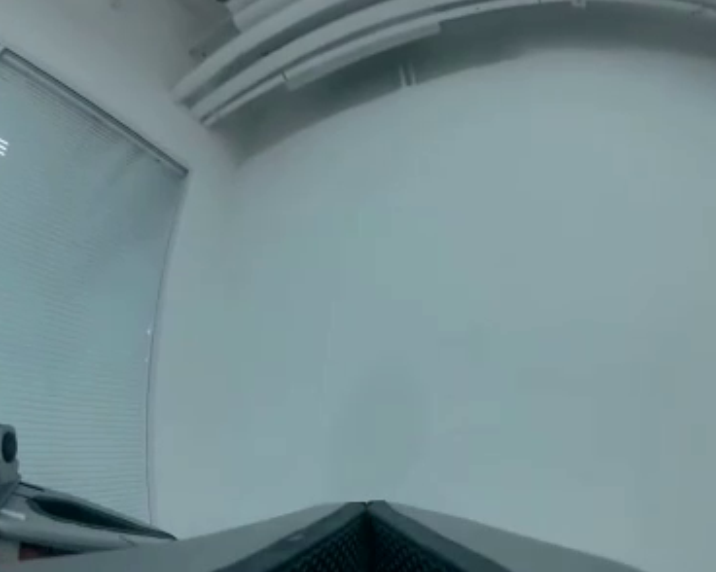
The distance between the lens and the spot at <390, 403> is 87.0 centimeters.
Looking at the spot at <456, 413> and the spot at <345, 321>, the one further back is the spot at <345, 321>.
When the spot at <508, 244> and the spot at <609, 465> are compared by distance to the camera, the closer is the spot at <609, 465>.
In this image, the depth of the spot at <483, 327> is roughly 85.1 centimeters.
The distance of the spot at <483, 327> from the spot at <390, 403> is about 38.0 centimeters.
By my estimate, the spot at <487, 154> is 111.0 centimeters from the camera.
The straight-line distance between the spot at <508, 244> and the spot at <345, 321> is 62.6 centimeters.
